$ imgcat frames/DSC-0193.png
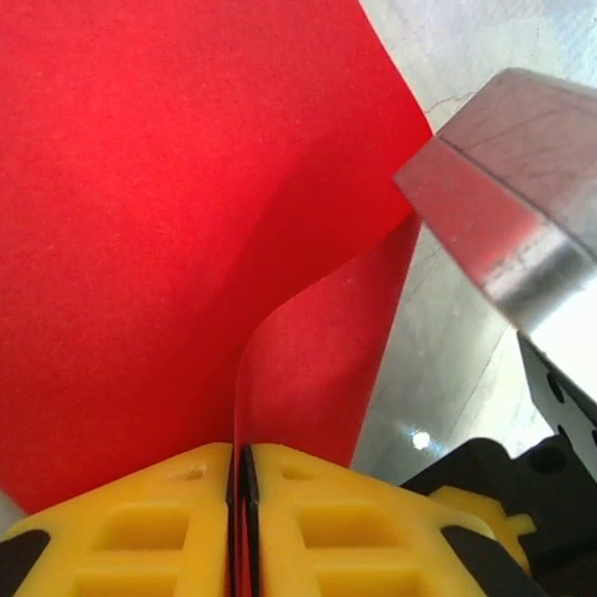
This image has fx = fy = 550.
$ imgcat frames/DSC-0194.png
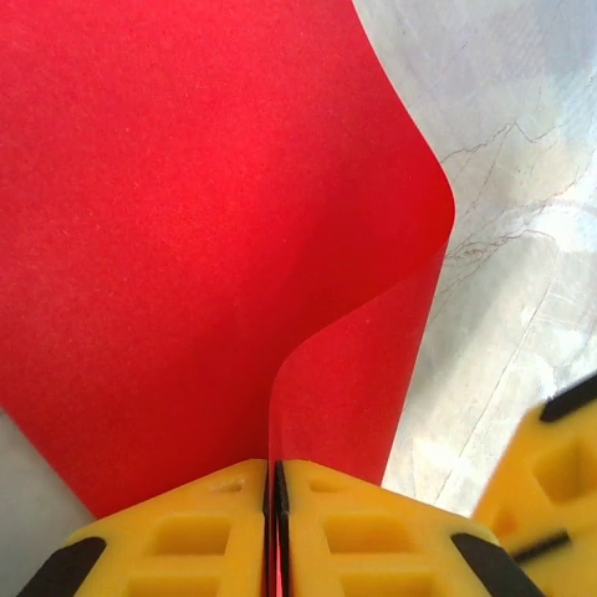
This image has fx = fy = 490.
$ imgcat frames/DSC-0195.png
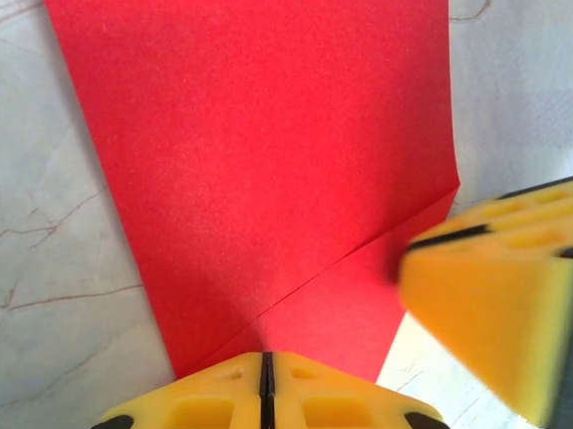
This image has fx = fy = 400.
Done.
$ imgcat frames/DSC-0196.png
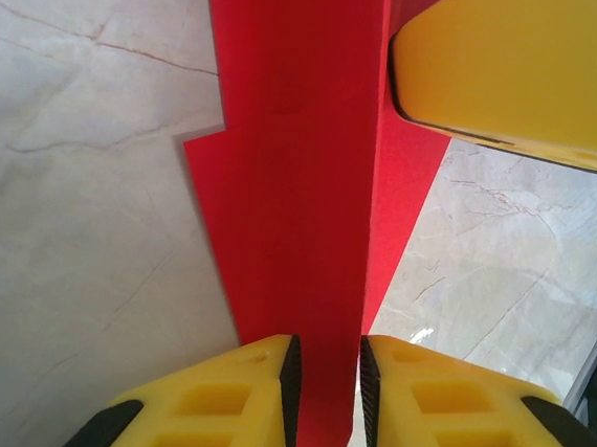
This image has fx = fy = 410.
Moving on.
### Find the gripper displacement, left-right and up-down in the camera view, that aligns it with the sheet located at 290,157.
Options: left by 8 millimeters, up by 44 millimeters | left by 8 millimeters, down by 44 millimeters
left by 8 millimeters, up by 44 millimeters

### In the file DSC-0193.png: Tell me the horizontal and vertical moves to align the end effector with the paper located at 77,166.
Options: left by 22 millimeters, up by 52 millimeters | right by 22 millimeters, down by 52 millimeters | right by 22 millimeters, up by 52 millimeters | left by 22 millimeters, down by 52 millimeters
left by 22 millimeters, up by 52 millimeters

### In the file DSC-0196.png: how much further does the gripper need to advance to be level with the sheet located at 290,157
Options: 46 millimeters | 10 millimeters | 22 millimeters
10 millimeters

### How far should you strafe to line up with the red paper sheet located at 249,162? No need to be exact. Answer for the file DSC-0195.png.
left by 4 millimeters

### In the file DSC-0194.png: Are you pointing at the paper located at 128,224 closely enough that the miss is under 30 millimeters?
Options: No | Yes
No

